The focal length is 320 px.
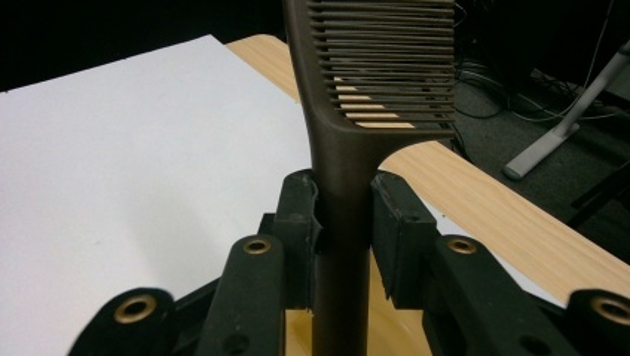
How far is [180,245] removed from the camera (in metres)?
0.242

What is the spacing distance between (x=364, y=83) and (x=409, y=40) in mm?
15

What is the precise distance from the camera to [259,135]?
0.326m

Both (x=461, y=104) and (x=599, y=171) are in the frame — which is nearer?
(x=599, y=171)

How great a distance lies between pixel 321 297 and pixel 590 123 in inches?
72.19

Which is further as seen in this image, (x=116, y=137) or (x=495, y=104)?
(x=495, y=104)

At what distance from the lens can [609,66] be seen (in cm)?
108.2

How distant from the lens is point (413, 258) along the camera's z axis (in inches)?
2.73

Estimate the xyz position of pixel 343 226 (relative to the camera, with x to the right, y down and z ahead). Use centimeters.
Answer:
(0.8, 1.3, 8.4)

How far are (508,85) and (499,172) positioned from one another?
0.477 meters

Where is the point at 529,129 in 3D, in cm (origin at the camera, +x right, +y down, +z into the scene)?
(92.8, -20.6, 138.3)

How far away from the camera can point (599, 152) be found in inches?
51.45

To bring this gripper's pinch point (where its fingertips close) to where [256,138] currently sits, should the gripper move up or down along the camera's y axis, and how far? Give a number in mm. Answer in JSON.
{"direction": "up", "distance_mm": 45}

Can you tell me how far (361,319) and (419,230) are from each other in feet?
0.128

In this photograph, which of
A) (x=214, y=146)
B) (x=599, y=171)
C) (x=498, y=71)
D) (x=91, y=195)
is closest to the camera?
(x=91, y=195)

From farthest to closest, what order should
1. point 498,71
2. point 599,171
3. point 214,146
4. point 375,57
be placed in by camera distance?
point 498,71, point 599,171, point 214,146, point 375,57

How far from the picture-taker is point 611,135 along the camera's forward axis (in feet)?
4.530

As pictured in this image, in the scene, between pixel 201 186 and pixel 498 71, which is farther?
pixel 498 71

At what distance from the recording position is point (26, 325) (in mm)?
201

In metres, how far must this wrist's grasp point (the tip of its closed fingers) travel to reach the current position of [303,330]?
0.119

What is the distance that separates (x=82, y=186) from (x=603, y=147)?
175.3cm

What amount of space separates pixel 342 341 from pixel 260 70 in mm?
405

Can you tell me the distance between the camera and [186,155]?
0.304 m

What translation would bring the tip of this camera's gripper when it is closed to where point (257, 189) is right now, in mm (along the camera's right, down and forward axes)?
(-58, 4, 169)

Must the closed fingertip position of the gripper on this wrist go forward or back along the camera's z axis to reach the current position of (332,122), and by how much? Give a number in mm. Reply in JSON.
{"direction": "back", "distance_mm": 35}

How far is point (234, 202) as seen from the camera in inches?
10.64

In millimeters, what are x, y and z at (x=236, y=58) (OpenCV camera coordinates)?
(-102, -156, 423)
